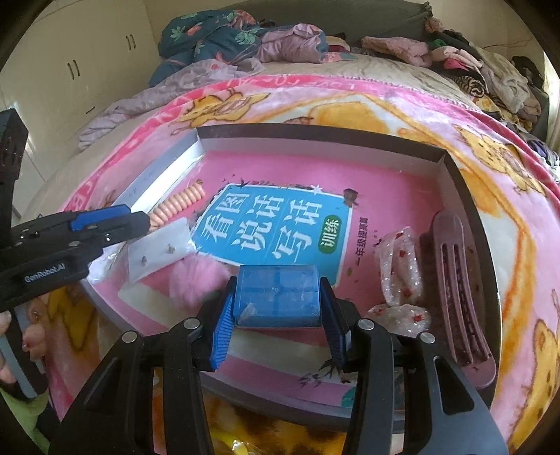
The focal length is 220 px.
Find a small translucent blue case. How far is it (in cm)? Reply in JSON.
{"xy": [278, 296], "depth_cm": 10.1}
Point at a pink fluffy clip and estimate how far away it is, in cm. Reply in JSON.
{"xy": [196, 276], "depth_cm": 10.9}
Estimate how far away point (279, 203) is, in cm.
17.9
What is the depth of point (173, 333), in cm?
6.7
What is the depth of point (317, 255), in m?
0.145
